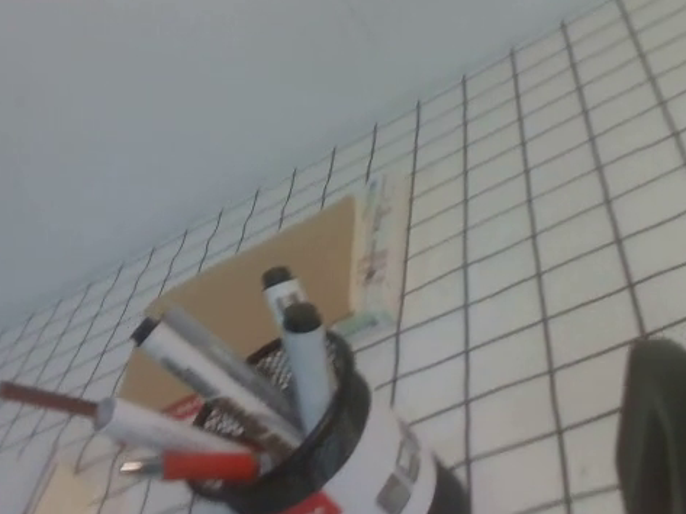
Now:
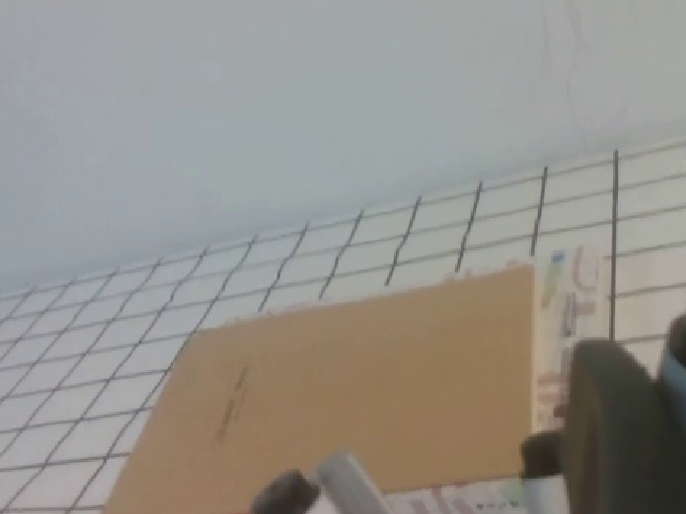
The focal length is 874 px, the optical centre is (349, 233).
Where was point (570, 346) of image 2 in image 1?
[376, 237]
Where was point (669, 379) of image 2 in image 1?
on the gripper
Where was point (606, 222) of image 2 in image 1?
[411, 152]
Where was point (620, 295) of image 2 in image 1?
[415, 197]
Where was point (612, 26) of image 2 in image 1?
[386, 13]
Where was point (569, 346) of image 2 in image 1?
[375, 237]
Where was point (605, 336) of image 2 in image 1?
[404, 224]
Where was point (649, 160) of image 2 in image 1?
[438, 100]
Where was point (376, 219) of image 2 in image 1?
[268, 192]
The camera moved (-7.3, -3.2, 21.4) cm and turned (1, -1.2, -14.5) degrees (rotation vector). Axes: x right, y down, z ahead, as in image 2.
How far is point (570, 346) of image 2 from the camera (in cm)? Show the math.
Same point in image 1: (376, 237)
Lens distortion: small
Corrected for the turn = (376, 237) rotated by (-1, 1.2, 14.5) degrees = (390, 261)
Parallax in x = 390 - 570 = -180 px
Pixels from centre = 390 - 349 = 41 px
Depth = (focal length × move right - pixels from centre × move ahead) / parallax = (874 × (-7.3) - 41 × 21.4) / (-180) = (-6380.2 - 877.4) / (-180) = -7257.6 / (-180) = 40.3 cm
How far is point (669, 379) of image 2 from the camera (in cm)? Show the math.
Same point in image 1: it moves with the camera, so can't triangulate
Depth by eye ≈ 9.7 cm
